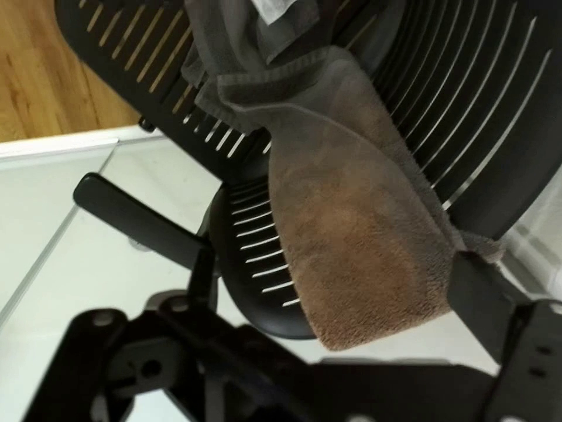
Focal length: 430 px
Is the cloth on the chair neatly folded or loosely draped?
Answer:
It is loosely draped over the chair.
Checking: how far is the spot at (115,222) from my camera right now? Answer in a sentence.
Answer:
The camera is 61.0 cm from the spot at (115,222).
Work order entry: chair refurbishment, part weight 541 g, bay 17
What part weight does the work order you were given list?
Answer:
The work order lists a part weight of 541 g.
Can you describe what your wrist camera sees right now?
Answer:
I see a black chair with slotted panels and a grey-brown towel draped across it. A pale, glossy surface lies below, and there is wood-look flooring in the upper left corner. Dark, blurry gripper parts fill the bottom of the view.
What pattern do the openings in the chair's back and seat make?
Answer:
They form rows of long, narrow parallel slots.
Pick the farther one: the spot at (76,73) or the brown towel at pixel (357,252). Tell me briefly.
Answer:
The spot at (76,73), by depth.
